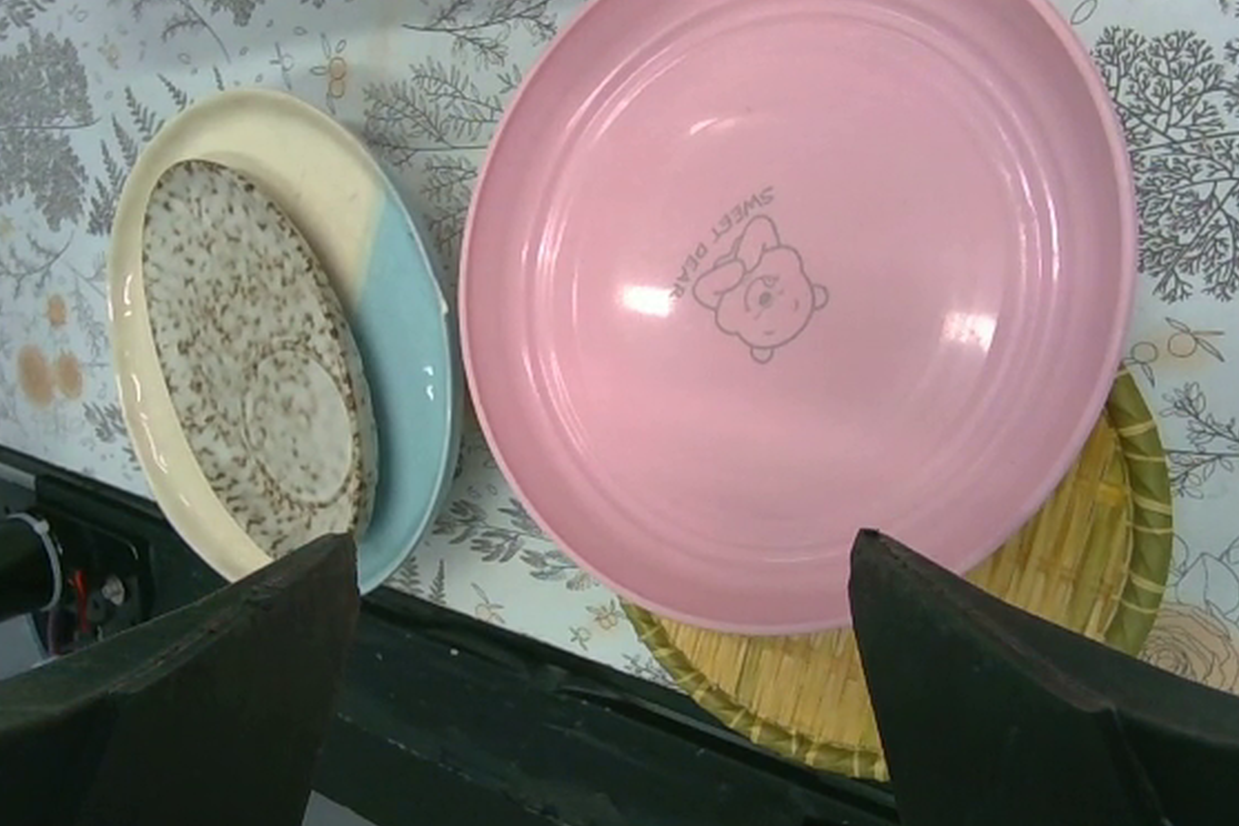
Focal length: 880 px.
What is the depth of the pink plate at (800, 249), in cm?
24.6
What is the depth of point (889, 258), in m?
0.242
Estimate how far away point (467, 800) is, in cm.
41.5
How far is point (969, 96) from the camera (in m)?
0.227
